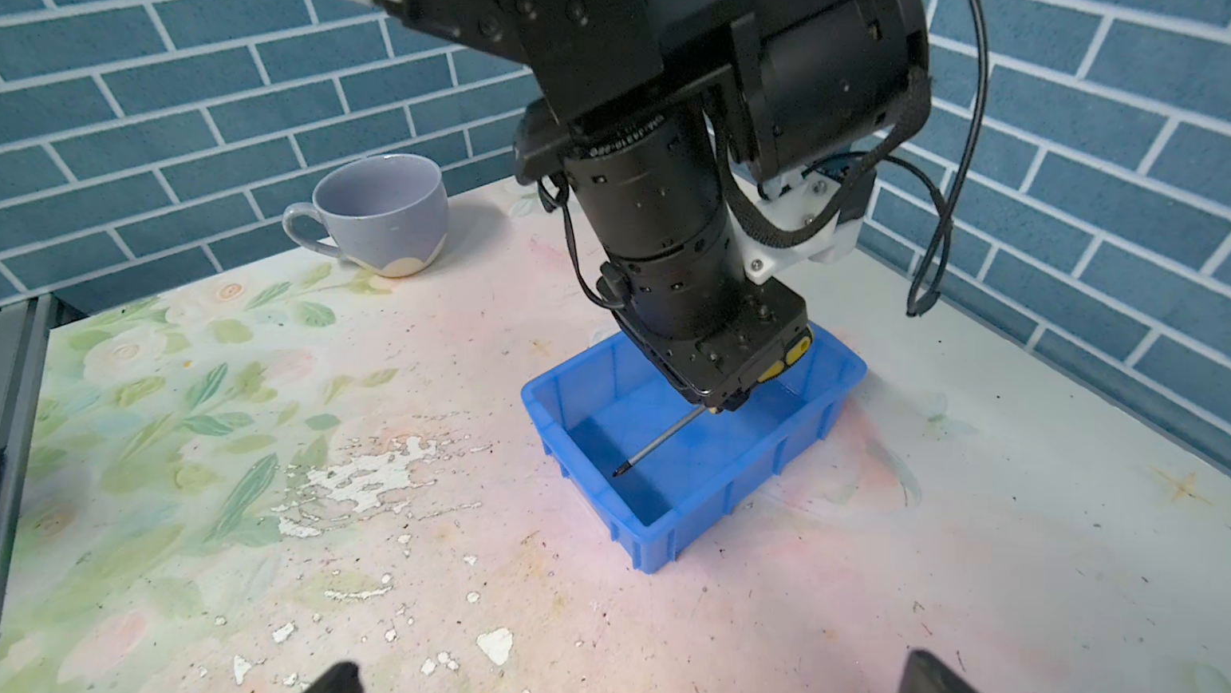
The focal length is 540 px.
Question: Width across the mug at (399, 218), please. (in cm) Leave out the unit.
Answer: 13.8

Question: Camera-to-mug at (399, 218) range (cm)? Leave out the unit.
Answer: 48.8

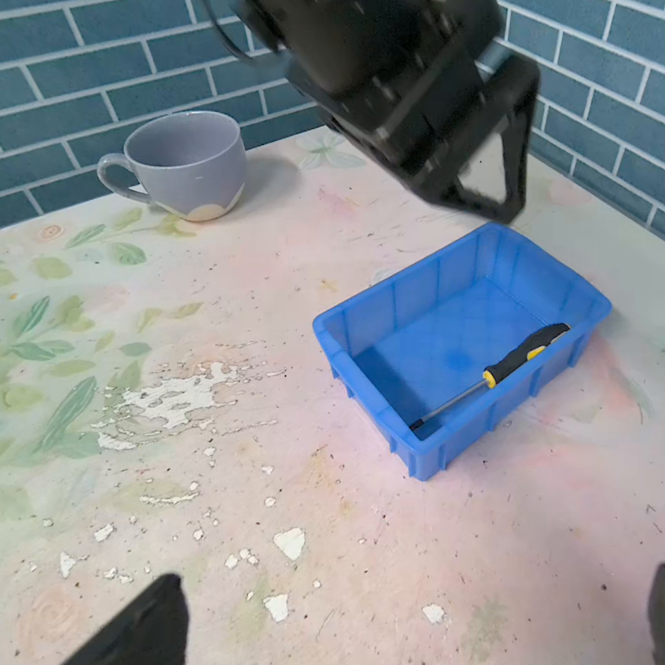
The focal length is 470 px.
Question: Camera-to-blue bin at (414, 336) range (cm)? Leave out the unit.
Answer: 42.2

